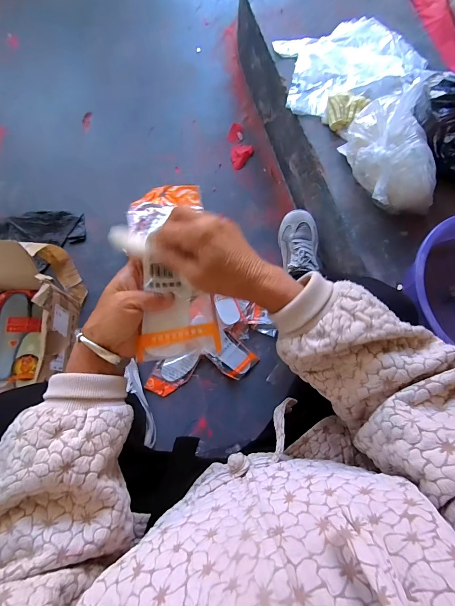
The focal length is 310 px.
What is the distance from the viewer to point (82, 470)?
0.784 feet

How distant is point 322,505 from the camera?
206 mm

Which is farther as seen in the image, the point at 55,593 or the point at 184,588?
the point at 55,593

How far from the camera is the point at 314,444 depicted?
1.095 ft

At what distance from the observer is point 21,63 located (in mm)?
918

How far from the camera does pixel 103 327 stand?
285mm

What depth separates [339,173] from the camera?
26.40 inches

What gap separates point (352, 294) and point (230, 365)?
0.491 meters

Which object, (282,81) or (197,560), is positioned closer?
(197,560)

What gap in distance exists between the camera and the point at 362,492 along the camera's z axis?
0.691 ft

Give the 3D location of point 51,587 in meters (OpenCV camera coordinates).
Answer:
(-0.116, 0.188, 0.202)

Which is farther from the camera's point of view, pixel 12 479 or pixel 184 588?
pixel 12 479

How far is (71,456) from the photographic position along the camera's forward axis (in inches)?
9.33

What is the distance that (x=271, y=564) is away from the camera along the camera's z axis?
6.08 inches

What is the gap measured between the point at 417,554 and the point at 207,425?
0.581 metres

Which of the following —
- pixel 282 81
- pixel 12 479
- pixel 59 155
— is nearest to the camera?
pixel 12 479

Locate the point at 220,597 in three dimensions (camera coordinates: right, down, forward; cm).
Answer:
(-0.4, 14.7, 15.3)

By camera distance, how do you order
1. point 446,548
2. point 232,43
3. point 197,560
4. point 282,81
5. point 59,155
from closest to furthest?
point 446,548, point 197,560, point 282,81, point 59,155, point 232,43

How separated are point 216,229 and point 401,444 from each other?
23.2 centimetres

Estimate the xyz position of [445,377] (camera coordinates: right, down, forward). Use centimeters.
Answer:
(18.0, 6.1, 25.3)

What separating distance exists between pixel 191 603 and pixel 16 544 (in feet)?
0.501

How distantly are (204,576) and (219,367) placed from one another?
564 mm

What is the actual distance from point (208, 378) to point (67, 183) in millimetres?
634
